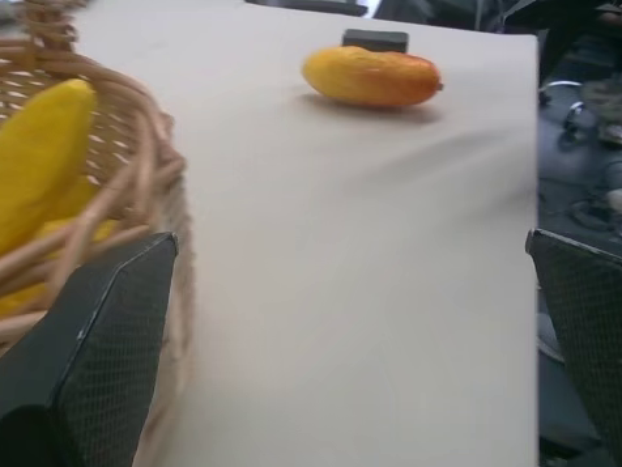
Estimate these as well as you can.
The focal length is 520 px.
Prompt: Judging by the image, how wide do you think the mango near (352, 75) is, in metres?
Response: I'd estimate 0.042m.

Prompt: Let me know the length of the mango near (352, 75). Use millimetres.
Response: Roughly 114mm.

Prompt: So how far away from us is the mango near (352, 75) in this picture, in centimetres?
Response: About 41.3cm from the camera.

